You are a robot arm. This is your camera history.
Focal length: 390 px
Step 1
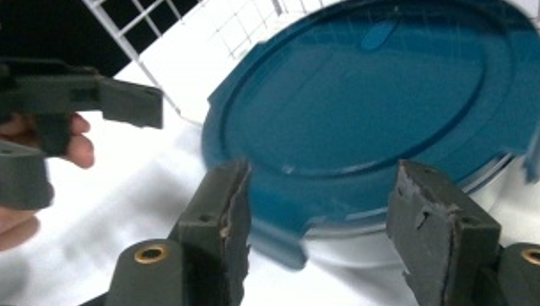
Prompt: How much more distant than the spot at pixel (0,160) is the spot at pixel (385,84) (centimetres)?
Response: 4.5 cm

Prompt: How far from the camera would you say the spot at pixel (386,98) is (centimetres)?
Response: 17.3 cm

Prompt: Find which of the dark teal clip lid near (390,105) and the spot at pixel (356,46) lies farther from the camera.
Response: the spot at pixel (356,46)

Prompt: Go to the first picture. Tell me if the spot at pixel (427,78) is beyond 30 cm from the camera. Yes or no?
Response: no

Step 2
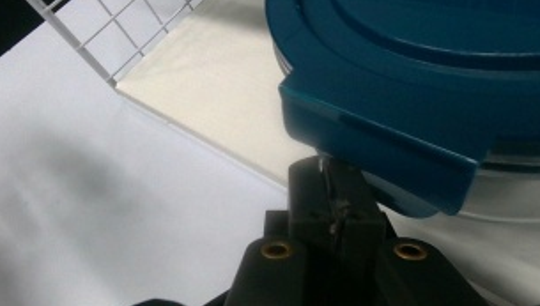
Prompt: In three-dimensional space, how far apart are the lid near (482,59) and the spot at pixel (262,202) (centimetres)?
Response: 11.8 cm

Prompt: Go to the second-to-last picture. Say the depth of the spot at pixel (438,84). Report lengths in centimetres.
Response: 16.5 cm

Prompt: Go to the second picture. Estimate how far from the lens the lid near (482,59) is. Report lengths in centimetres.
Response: 8.2 cm

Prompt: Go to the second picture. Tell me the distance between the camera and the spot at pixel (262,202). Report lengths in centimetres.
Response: 18.0 cm

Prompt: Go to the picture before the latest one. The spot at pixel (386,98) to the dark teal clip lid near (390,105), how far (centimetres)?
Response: 0.5 cm

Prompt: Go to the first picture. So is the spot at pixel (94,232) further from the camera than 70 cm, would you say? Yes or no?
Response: no

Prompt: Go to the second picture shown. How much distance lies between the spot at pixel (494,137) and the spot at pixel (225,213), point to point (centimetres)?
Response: 13.5 cm

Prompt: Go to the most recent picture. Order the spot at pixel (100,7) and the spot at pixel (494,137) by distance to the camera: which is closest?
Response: the spot at pixel (494,137)

